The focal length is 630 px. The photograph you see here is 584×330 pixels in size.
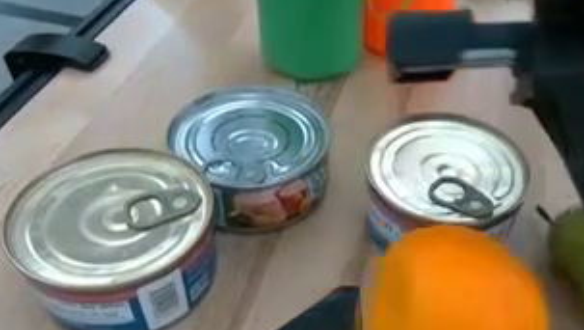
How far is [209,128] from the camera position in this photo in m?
0.348

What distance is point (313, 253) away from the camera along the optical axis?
32.6 centimetres

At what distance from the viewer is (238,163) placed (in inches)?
13.01

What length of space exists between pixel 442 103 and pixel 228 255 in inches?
7.33

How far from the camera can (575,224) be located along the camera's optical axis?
28.0 centimetres

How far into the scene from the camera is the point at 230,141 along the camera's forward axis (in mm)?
341

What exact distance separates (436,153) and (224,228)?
4.58 inches

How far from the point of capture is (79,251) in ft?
0.919

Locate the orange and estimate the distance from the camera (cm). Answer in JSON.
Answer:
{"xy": [455, 307], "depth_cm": 23.1}

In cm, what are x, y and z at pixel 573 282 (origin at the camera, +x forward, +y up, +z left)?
(30.0, -6.0, -14.4)

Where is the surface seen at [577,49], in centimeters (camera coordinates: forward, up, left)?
(22.8, 4.5, -10.9)

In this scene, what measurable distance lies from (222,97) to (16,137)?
0.128 metres

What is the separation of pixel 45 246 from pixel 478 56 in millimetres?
193

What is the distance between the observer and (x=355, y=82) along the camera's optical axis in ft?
1.456

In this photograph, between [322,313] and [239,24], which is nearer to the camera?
[322,313]

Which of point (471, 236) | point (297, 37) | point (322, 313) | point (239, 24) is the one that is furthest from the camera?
point (239, 24)

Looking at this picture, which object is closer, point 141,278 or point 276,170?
point 141,278

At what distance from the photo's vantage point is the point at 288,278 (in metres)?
0.315
